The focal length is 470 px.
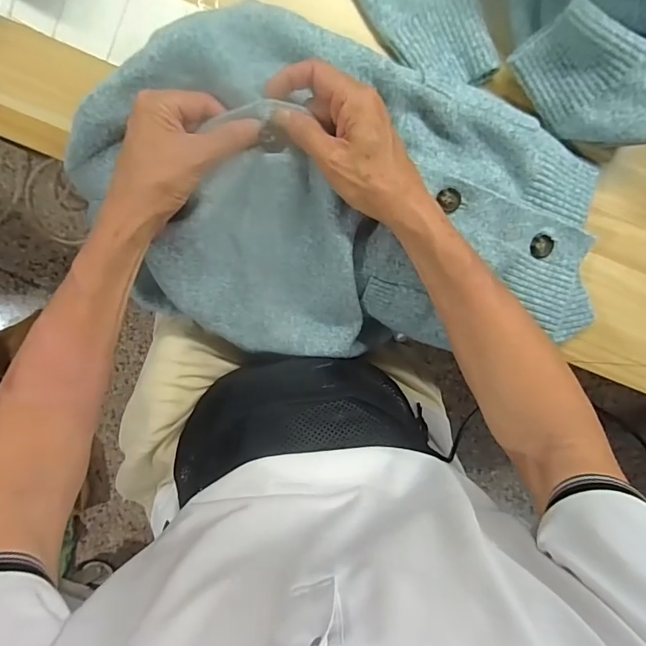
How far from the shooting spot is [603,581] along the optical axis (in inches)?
10.21

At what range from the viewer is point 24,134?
455 mm

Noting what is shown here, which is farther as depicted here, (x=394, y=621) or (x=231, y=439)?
(x=231, y=439)

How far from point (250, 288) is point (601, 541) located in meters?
0.345

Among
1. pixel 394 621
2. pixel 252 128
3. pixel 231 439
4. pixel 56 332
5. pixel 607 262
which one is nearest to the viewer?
pixel 394 621

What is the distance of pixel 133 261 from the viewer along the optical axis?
36.8 centimetres

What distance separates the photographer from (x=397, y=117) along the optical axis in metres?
0.412

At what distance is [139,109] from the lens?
36.0 centimetres

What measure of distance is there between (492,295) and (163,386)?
34.0 cm

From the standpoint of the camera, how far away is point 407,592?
255 mm

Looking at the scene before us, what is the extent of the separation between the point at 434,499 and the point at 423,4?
422 millimetres

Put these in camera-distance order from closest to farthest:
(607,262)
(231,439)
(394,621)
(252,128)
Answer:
(394,621) < (252,128) < (231,439) < (607,262)

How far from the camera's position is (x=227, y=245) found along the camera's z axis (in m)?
0.440

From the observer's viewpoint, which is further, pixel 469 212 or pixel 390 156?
pixel 469 212

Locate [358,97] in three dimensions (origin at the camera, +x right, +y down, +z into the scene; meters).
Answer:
(0.026, -0.165, 0.349)

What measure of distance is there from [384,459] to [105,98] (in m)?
0.378

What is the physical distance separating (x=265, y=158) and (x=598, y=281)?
34.6 cm

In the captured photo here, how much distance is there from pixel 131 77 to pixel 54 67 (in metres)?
0.117

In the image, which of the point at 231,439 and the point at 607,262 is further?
the point at 607,262

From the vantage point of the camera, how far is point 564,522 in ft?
0.997

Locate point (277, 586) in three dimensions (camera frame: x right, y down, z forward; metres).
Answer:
(-0.028, 0.160, 0.277)

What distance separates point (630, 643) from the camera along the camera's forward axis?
22.6 cm

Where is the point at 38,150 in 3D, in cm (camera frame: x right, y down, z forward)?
(-27.7, -16.8, 45.5)
